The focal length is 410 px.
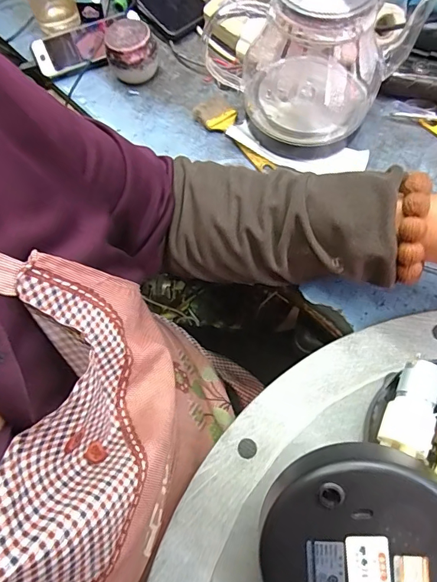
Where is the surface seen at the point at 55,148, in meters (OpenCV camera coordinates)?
(-0.107, -0.093, 0.271)

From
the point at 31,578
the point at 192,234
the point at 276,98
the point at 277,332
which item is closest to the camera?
the point at 31,578

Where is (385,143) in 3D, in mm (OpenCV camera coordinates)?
(203, -179, 503)

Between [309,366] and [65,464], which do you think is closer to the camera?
[65,464]

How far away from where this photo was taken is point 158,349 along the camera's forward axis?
349 mm

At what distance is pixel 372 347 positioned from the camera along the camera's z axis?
0.38 m

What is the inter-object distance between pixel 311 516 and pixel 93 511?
136 mm

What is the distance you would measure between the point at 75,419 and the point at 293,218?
225mm

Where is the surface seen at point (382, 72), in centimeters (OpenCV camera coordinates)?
(18.3, -24.3, 46.1)

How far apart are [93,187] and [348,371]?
0.874ft

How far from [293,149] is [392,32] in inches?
7.47

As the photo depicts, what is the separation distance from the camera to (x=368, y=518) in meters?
0.26

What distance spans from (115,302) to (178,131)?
0.30m

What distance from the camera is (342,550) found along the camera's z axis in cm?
26.4

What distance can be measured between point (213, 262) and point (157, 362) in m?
0.11

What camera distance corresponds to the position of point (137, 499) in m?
0.26

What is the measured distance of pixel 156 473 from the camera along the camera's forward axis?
0.936 feet

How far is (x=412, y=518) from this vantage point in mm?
255

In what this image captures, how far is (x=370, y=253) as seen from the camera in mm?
315

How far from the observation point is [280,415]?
14.19 inches

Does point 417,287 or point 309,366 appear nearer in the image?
point 309,366

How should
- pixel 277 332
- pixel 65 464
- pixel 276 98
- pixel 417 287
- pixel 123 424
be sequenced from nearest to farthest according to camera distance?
pixel 65 464
pixel 123 424
pixel 417 287
pixel 276 98
pixel 277 332
